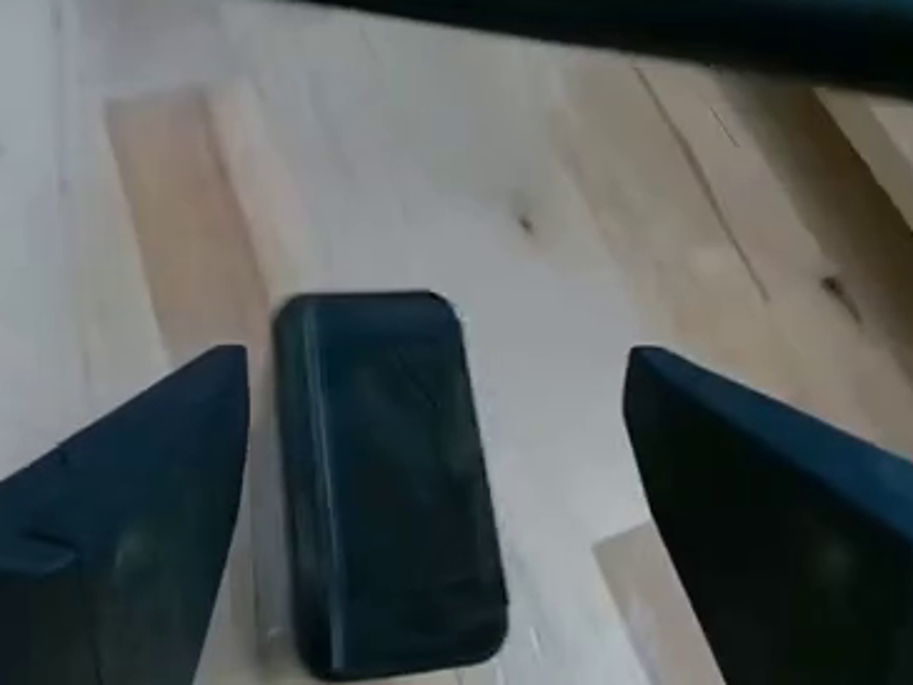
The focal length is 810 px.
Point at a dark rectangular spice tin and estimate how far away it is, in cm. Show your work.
Position in the image: (388, 476)
Edge pixels: (283, 493), (486, 470)
Span in the image = √((486 − 283)² + (493 − 470)²) = 204 px
Actual span ≈ 3.1 cm
Depth = focal length × actual span ÷ span in the image = 810 × 3.1 ÷ 204 = 12.3 cm
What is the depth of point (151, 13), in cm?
25.8
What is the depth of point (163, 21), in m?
0.258
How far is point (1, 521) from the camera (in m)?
0.061
